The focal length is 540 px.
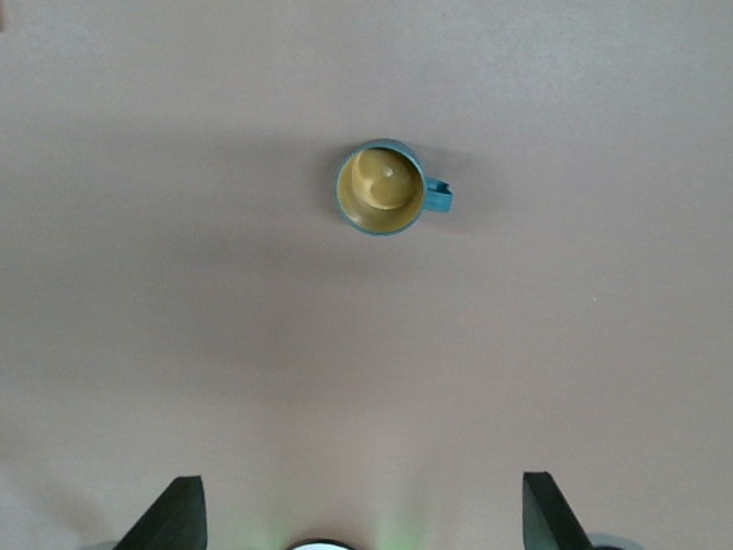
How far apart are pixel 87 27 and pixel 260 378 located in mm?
413

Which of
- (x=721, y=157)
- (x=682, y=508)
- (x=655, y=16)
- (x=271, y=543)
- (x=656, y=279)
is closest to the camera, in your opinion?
(x=655, y=16)

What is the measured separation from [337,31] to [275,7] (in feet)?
0.20

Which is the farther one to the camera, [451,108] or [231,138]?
[231,138]

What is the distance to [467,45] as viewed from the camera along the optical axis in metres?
0.52

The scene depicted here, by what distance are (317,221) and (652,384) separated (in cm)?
43.1

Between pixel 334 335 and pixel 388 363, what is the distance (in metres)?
0.07

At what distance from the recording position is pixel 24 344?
2.231 ft

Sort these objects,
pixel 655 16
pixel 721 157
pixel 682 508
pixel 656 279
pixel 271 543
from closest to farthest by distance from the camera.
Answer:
pixel 655 16
pixel 721 157
pixel 656 279
pixel 682 508
pixel 271 543

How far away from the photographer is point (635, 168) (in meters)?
0.53

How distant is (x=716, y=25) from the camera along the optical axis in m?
0.48

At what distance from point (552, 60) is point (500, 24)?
0.06m

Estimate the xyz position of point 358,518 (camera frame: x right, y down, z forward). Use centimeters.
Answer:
(-1.1, 32.7, 71.8)

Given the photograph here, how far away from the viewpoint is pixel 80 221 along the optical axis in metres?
0.62

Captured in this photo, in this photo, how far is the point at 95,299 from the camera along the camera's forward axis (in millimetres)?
649

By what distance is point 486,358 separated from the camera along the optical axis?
62.1cm

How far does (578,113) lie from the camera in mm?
523

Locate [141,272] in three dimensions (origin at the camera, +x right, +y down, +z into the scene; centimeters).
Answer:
(-25.6, -0.2, 63.2)

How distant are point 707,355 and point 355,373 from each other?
40.8 centimetres

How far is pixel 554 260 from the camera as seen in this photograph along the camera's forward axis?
57.4cm

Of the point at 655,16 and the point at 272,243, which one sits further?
the point at 272,243

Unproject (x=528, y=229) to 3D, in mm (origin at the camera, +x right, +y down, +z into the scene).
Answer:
(173, -48, 567)
